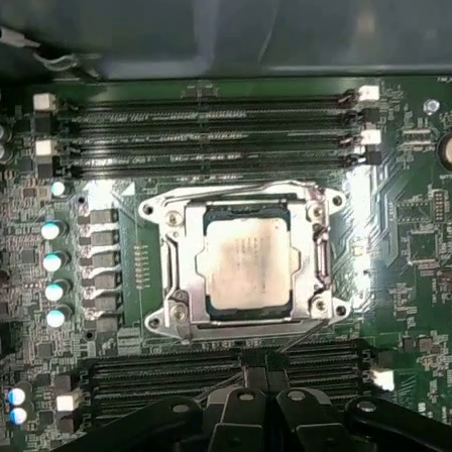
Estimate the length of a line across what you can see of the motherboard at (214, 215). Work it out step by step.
Real span ~ 15.1 cm
Endpoints: (212, 81), (218, 383)
Apparent span = sqrt((218 - 212)**2 + (383 - 81)**2) = 302 px
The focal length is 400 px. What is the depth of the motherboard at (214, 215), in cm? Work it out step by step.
Depth = focal length * real span / apparent span = 400 * 15.1 / 302 = 20.0 cm
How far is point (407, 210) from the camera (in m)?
0.208
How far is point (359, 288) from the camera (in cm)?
20.7
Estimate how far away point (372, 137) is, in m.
0.188
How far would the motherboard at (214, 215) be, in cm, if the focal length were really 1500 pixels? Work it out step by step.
Depth = focal length * real span / apparent span = 1500 * 15.1 / 302 = 75.0 cm
